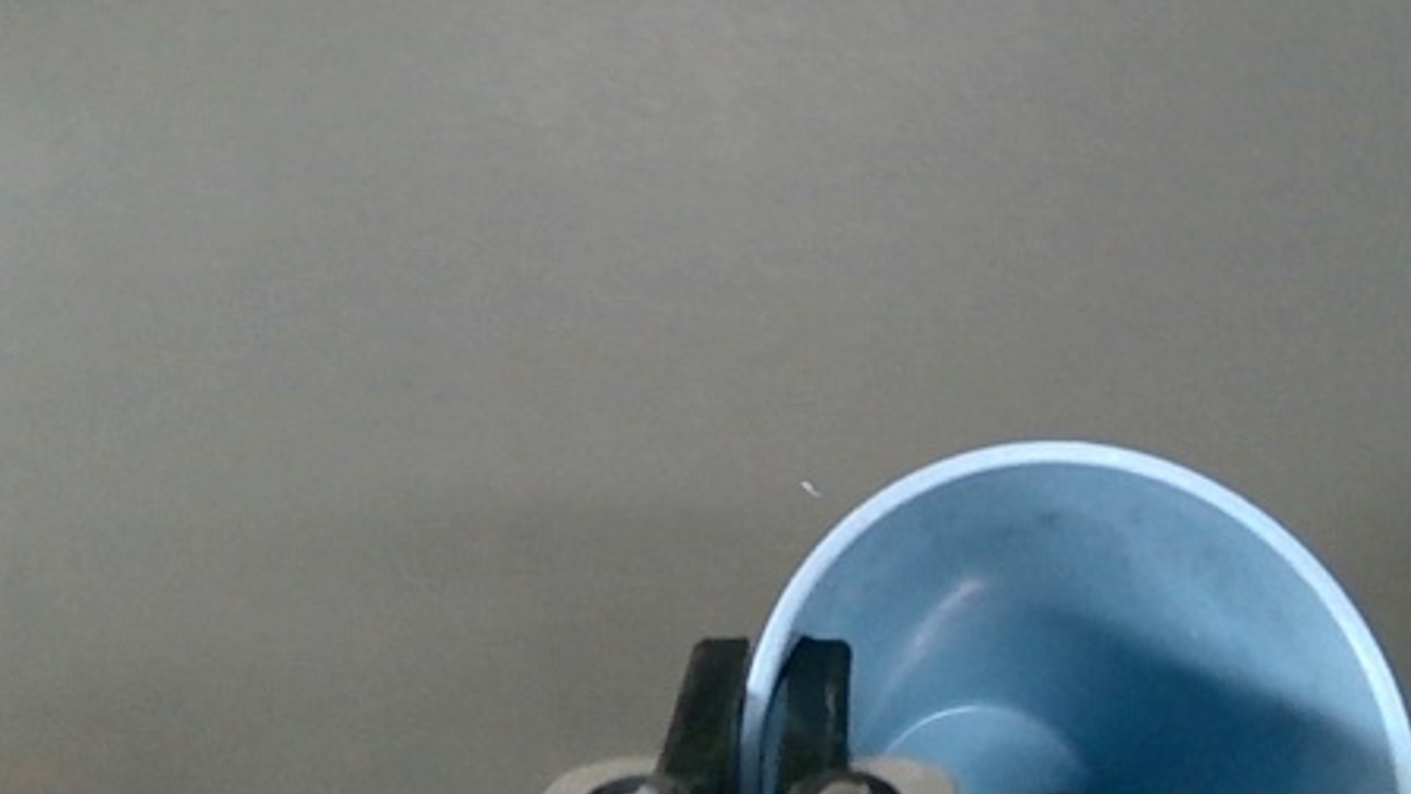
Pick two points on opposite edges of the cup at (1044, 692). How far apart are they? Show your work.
Real size ≈ 8.3 cm
Opposite edges: (754, 673), (1405, 716)
Apparent size = √((1405 - 754)² + (716 - 673)²) = 652 px
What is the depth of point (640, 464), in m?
0.510
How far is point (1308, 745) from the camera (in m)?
0.170
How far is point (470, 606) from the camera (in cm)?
54.5
